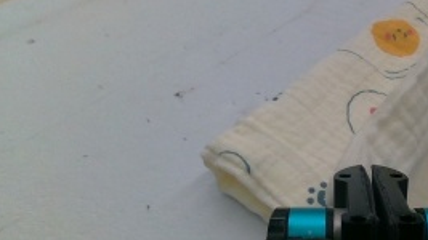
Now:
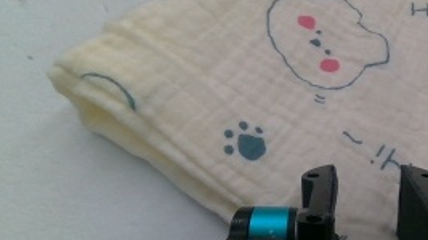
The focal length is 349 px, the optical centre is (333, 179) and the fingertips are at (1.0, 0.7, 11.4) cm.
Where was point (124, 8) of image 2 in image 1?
[246, 102]
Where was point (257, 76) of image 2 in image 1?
[337, 150]
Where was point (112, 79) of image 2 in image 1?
[237, 153]
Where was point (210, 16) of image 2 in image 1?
[306, 110]
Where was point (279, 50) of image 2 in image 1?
[355, 132]
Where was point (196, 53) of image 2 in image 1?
[294, 135]
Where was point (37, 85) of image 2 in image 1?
[185, 156]
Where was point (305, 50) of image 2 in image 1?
[373, 132]
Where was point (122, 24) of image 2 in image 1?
[248, 119]
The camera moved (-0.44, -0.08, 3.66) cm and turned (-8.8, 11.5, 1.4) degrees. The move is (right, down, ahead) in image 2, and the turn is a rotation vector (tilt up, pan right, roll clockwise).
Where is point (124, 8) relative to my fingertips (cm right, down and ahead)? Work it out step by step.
Match in image 1: (246, 102)
Lens distortion: small, but the shift is too small to rely on once the turn is undone
Depth by eye ≈ 16.0 cm
Right of the camera = (x − centre x) × depth ÷ focal length = (124 − 333) × 16.0 ÷ 349 = -9.6 cm
Down from the camera = (y − centre y) × depth ÷ focal length = (8 − 179) × 16.0 ÷ 349 = -7.8 cm
From the fingertips = (right, down, depth) − fingertips = (-9.6, -7.8, 16.0) − (1.0, 0.7, 11.4) = (-10.6, -8.5, 4.6) cm
Between the fingers? no
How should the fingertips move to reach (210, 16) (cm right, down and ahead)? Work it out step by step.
Match in image 1: (306, 110)
Lens distortion: small
Without the rotation = (306, 110) rotated by (8.8, -11.5, -1.4) degrees = (228, 50)
Shift in y = 50 − 16 = 34 px
Pixels from centre = 50 − 179 = -129 px
Depth = (focal length × move down − pixels from centre × move ahead) ÷ shift = (349 × (-0.08) − (-129) × 3.66) ÷ 34 = (-27.92 − (-472.14)) ÷ 34 = 444.22 ÷ 34 = 13.1 cm
Right of the camera = (x − centre x) × depth ÷ focal length = (210 − 333) × 13.1 ÷ 349 = -4.6 cm
Down from the camera = (y − centre y) × depth ÷ focal length = (16 − 179) × 13.1 ÷ 349 = -6.1 cm
From the fingertips = (right, down, depth) − fingertips = (-4.6, -6.1, 13.1) − (1.0, 0.7, 11.4) = (-5.6, -6.8, 1.7) cm
Between the fingers? no
